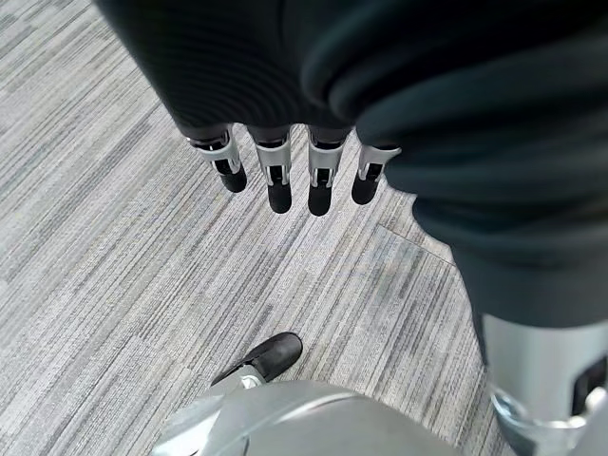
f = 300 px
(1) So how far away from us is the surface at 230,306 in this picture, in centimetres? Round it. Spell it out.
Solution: fifty-six centimetres
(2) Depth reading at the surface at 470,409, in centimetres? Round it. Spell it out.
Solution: fifty-five centimetres
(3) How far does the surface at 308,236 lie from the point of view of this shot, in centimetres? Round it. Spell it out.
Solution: sixty-one centimetres
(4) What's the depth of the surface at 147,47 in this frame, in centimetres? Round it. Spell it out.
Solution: six centimetres
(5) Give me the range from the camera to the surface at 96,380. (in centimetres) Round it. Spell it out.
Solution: fifty-one centimetres
